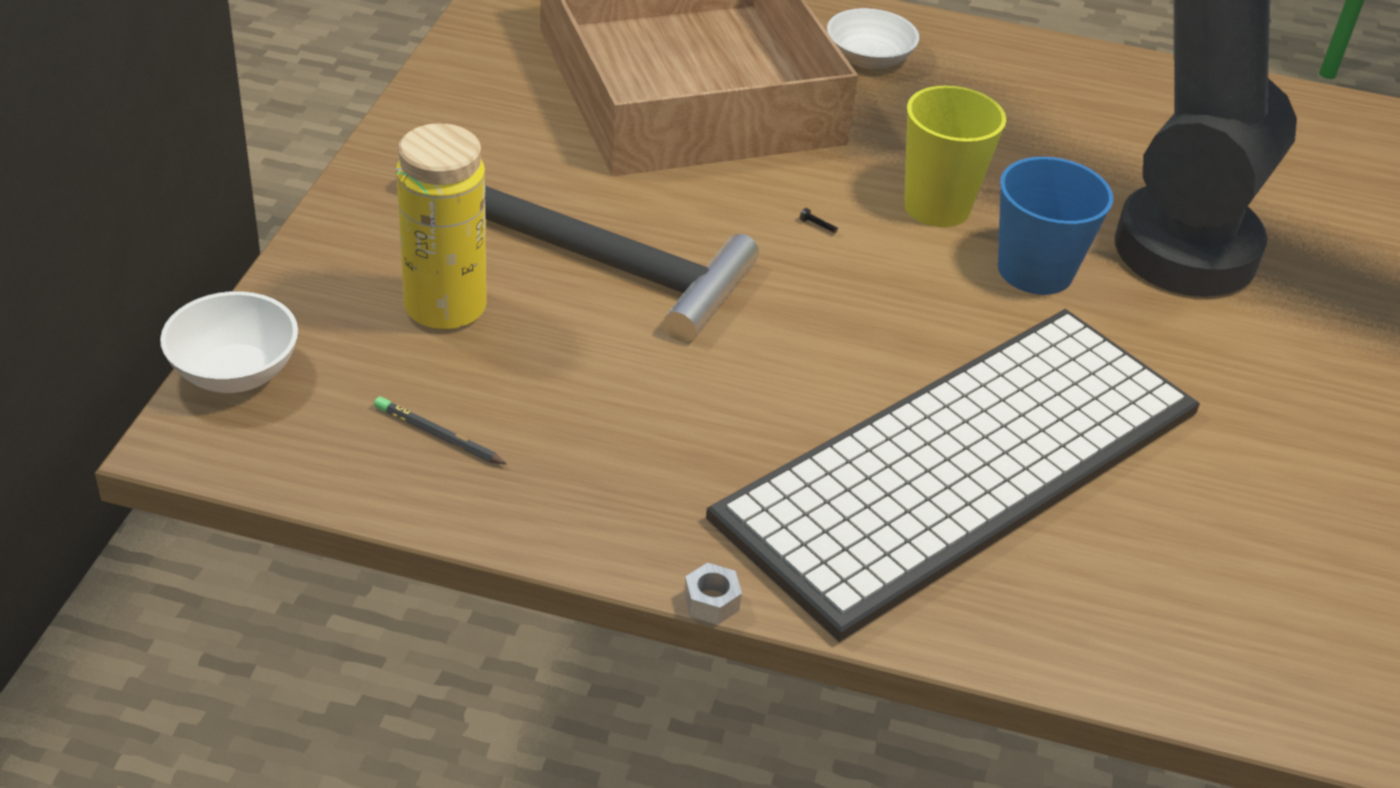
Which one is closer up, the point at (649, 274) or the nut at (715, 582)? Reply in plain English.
the nut at (715, 582)
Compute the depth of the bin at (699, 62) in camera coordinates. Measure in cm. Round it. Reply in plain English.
Maybe 155 cm.
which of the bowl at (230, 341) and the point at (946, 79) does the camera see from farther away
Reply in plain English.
The point at (946, 79) is further away.
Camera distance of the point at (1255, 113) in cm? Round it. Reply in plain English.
About 127 cm.
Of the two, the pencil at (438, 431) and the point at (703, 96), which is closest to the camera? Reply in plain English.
The pencil at (438, 431) is in front.
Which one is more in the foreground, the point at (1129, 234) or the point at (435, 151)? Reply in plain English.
The closer one is the point at (435, 151).
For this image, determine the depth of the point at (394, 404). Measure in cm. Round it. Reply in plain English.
I'd say 118 cm.
